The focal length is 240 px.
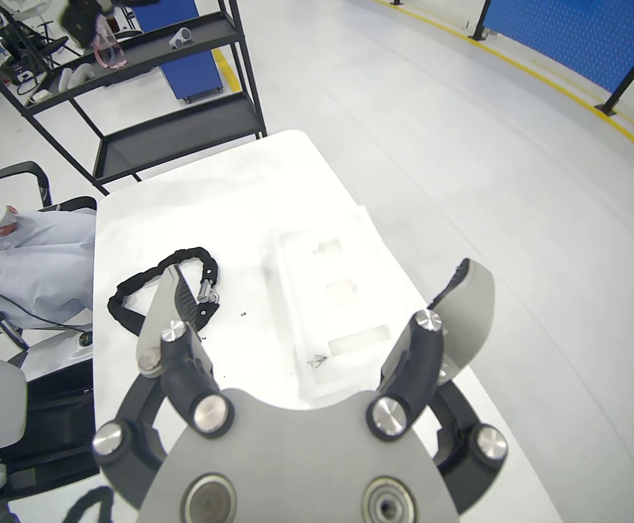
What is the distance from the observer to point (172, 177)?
0.625m

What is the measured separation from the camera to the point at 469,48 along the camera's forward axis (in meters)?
2.137

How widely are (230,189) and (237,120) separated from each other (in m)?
0.692

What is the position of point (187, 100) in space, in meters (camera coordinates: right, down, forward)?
(-1.025, -1.240, 1.909)

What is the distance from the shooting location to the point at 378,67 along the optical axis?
200.4cm

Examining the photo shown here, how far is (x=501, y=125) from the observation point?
154.5cm

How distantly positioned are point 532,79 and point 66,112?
4.406 metres

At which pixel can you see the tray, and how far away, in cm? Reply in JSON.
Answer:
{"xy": [347, 297], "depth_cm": 41.0}

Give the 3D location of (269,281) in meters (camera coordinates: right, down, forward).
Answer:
(-0.081, 0.062, 0.464)

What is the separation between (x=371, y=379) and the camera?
13.46 inches

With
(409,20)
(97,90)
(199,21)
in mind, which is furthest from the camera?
(409,20)

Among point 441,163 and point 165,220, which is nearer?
point 165,220

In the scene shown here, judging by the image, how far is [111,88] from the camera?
2.224 metres

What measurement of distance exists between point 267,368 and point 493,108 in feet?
7.445

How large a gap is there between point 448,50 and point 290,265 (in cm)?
291.6

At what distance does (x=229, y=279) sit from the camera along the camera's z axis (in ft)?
1.549

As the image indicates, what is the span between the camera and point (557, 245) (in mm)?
1095

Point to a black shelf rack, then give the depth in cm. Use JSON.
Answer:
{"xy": [149, 99], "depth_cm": 199.6}

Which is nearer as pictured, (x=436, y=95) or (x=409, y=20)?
(x=436, y=95)
